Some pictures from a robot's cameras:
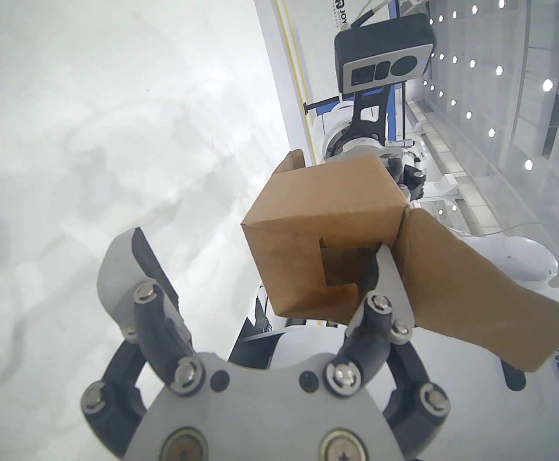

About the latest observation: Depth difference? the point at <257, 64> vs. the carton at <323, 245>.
0.348 m.
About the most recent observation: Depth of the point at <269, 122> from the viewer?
0.515 m.
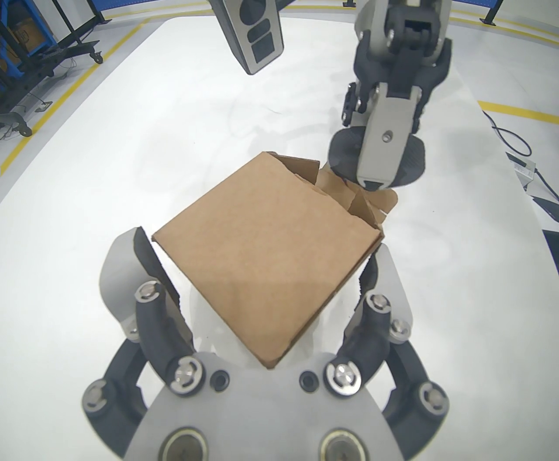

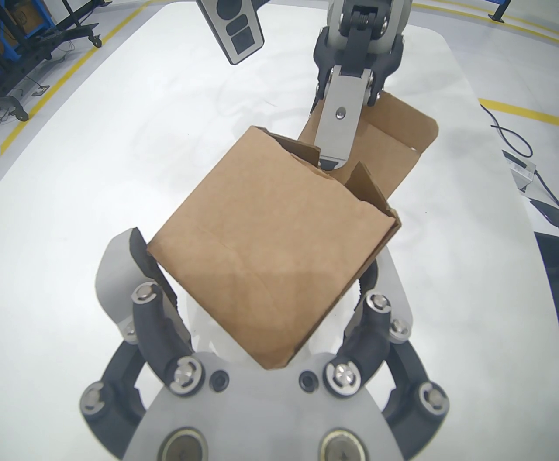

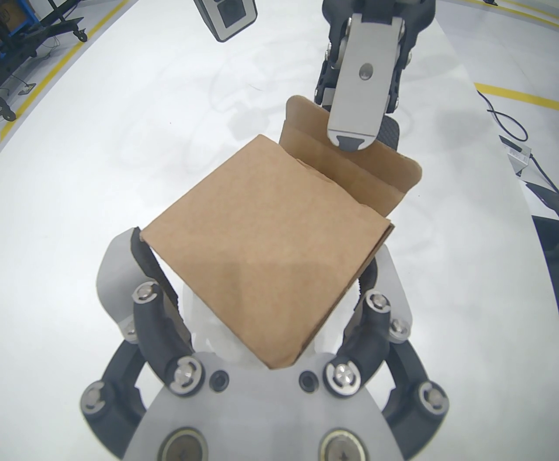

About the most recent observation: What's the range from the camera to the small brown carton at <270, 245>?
0.088 m.
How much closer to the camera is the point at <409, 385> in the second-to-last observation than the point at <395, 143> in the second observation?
0.044 m.
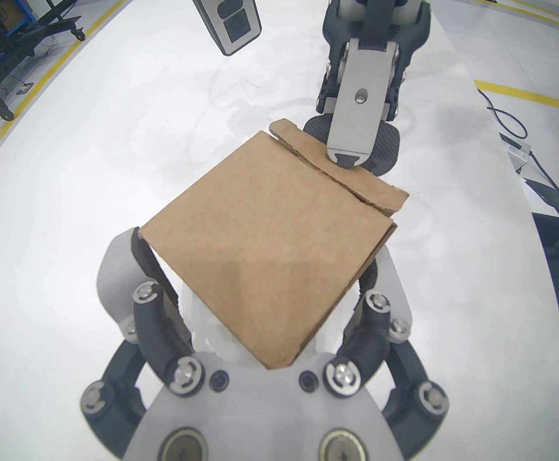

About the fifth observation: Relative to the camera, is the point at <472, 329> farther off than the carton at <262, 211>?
Yes.
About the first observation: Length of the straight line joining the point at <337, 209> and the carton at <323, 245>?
0.022 m.
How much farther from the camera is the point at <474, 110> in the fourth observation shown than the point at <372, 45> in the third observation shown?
0.141 m.
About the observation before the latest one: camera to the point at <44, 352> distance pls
0.139 m.
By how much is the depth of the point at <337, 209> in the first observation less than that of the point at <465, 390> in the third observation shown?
0.031 m.
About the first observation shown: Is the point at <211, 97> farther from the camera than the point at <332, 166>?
Yes.
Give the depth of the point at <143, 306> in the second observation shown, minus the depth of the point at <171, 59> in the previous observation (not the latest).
-0.207 m.
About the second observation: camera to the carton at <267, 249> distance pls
0.097 m.
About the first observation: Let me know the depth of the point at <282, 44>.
2.230 m.
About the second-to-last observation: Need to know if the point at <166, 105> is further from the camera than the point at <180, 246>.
Yes.
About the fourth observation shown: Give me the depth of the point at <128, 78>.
0.266 m.
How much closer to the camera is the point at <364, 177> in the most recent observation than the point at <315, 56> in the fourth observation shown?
0.181 m.
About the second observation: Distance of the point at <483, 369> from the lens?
0.135 m.
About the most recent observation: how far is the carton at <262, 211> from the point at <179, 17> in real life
0.452 m.
